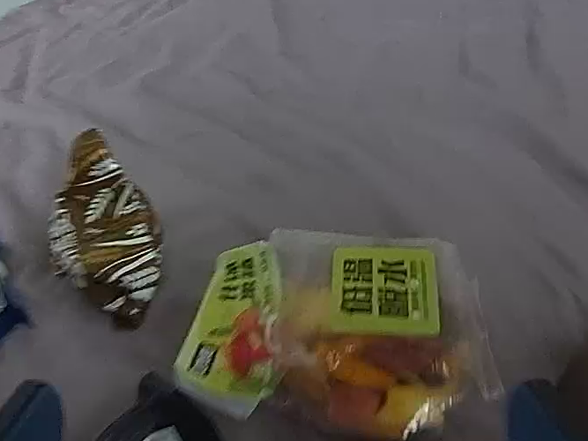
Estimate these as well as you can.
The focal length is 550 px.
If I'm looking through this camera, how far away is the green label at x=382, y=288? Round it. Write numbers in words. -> nineteen centimetres
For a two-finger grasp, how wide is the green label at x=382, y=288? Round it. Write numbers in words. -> four centimetres
